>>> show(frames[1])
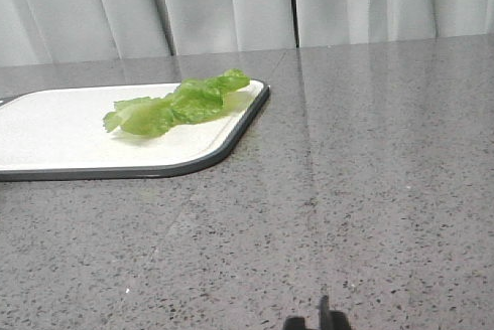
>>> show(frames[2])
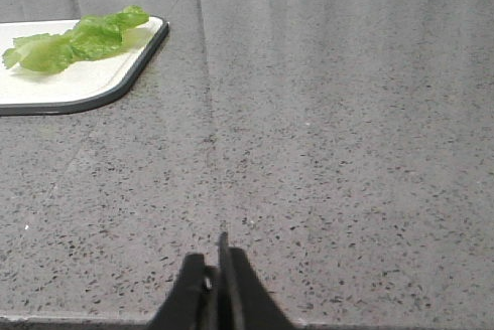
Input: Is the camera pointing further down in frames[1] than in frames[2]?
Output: No.
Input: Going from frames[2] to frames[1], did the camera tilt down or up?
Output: Up.
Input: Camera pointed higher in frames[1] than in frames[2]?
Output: Yes.
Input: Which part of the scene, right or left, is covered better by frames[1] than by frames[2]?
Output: Left.
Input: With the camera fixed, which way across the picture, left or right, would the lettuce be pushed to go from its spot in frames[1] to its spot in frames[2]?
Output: Left.
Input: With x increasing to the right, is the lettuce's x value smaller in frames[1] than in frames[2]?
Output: No.
